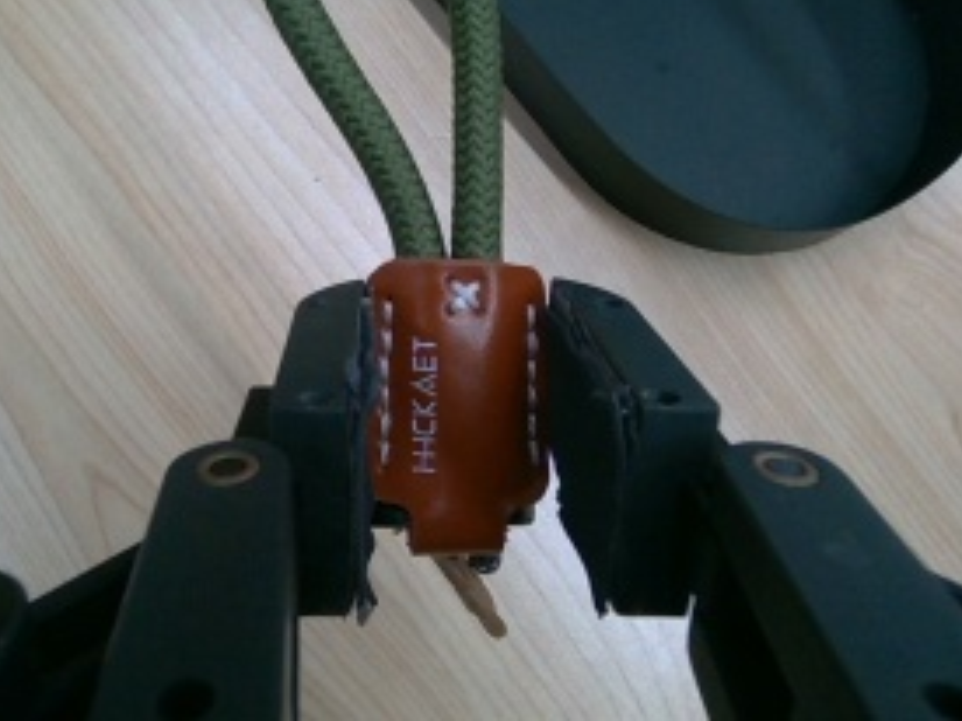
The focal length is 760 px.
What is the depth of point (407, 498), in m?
0.10
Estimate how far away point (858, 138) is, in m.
0.27
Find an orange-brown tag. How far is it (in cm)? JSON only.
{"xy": [460, 449], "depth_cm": 9.6}
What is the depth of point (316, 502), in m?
0.08
